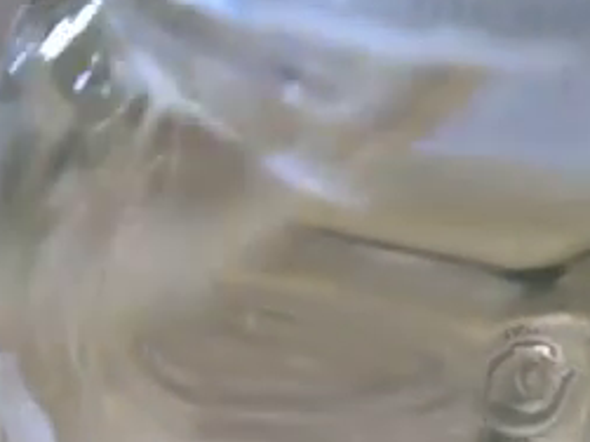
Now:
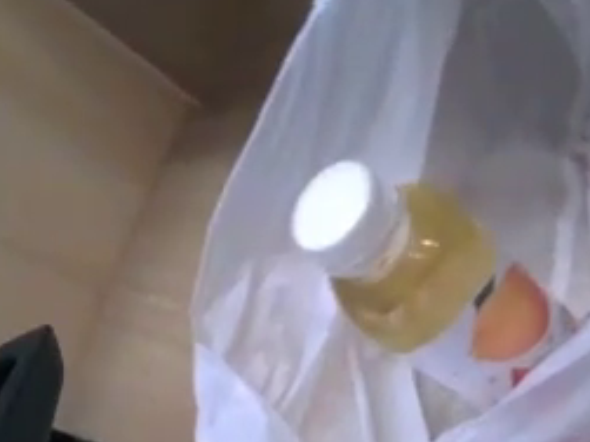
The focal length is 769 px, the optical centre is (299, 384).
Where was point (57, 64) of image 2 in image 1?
out of view
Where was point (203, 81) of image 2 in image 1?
out of view
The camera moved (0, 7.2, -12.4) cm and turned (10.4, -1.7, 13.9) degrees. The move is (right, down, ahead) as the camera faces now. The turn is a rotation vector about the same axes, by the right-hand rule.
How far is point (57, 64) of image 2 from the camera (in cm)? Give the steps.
Same point in image 1: out of view, so can't triangulate
Estimated depth ≈ 63.7 cm
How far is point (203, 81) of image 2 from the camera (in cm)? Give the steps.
Same point in image 1: out of view, so can't triangulate
Estimated depth ≈ 71.4 cm
